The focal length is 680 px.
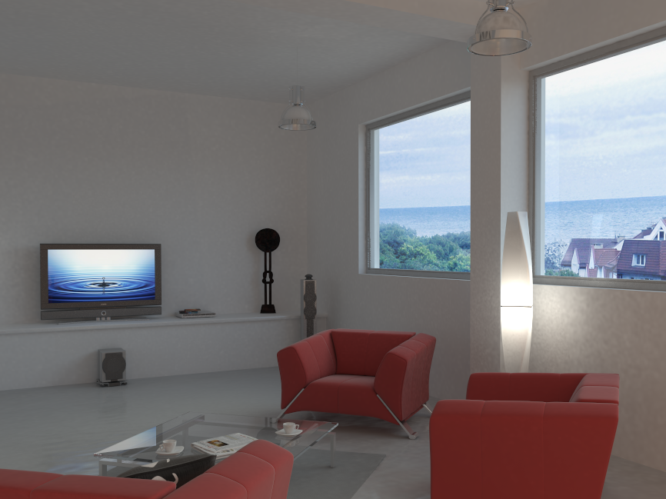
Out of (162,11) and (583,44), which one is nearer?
(583,44)

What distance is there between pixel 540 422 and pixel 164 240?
6318 mm

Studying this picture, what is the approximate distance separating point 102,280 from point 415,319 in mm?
3741

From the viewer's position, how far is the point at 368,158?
825cm

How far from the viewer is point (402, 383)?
5.33 m

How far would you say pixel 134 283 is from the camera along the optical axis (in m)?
8.29

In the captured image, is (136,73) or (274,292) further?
(274,292)

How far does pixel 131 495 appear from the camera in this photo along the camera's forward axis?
2075 mm

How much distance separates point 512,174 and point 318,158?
3954 mm

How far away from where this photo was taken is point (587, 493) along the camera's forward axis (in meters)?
3.25

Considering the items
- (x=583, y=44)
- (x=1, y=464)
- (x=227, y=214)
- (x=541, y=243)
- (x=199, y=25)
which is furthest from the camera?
(x=227, y=214)

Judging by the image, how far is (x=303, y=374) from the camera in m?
5.66

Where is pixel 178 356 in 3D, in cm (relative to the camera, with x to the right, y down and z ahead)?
(-184, 128, 816)

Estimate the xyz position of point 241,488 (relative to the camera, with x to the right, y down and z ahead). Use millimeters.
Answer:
(-312, 813, 2308)

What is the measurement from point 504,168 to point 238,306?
4.61 m

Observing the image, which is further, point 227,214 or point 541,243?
point 227,214

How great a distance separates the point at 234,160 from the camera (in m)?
9.10

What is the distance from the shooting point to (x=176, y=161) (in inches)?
345

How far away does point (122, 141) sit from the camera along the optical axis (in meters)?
8.46

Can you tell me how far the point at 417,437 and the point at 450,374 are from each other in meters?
1.34

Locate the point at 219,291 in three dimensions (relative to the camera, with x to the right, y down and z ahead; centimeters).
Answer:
(-149, 56, 901)

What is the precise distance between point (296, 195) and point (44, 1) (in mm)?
4477

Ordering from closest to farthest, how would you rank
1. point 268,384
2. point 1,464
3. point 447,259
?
point 1,464 < point 447,259 < point 268,384
